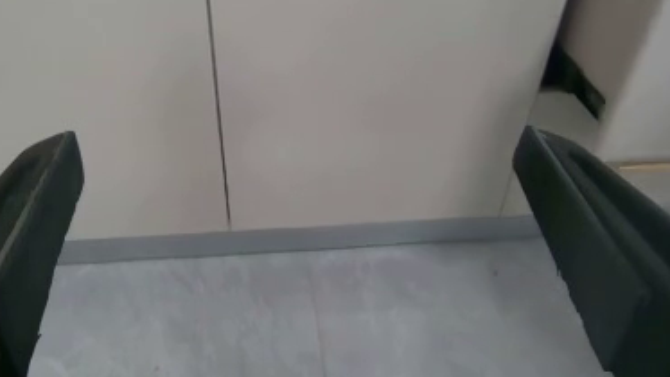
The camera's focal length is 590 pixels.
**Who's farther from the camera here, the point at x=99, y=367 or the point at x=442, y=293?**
The point at x=442, y=293

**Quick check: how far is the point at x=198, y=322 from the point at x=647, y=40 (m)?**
0.715m

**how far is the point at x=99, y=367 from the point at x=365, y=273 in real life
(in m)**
0.454m

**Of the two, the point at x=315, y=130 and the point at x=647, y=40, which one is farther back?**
The point at x=315, y=130

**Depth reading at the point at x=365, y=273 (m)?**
1.018m

